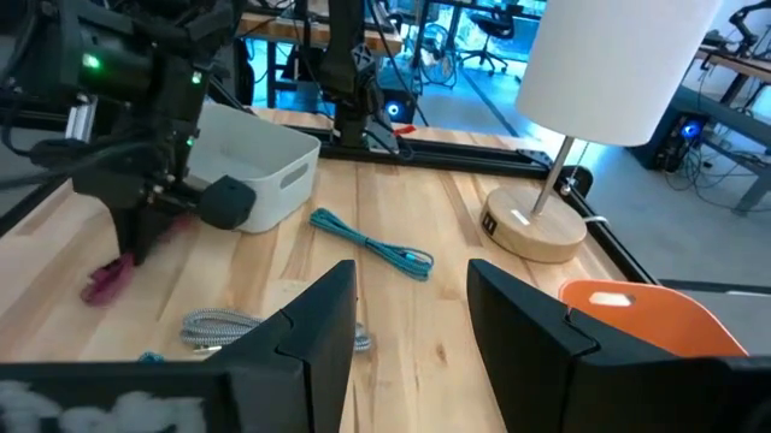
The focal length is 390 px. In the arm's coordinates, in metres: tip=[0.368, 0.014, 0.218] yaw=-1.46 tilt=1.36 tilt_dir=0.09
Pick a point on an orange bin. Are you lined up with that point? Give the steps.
Orange bin: pixel (648, 310)
Spot straight below the gripper: below the image
Gap right in the image ≈ 0.259 m
Gap up in the image ≈ 0.176 m
Image right, in the arm's axes = (cos(yaw), sin(yaw)) = (cos(-1.46), sin(-1.46)) = (0.111, -0.994)
Image up, in the arm's axes = (-sin(yaw), cos(yaw)) = (0.994, 0.111)
Move = gap right × image right + gap up × image up = 0.259 × (0.111, -0.994) + 0.176 × (0.994, 0.111) = (0.204, -0.238) m
Goal = tip + move = (0.368, 0.014) + (0.204, -0.238) = (0.572, -0.224) m
Length of the move = √(0.204² + (-0.238)²) = 0.313 m
Lined up (within 0.02 m)? 0.313 ≥ 0.02, so no
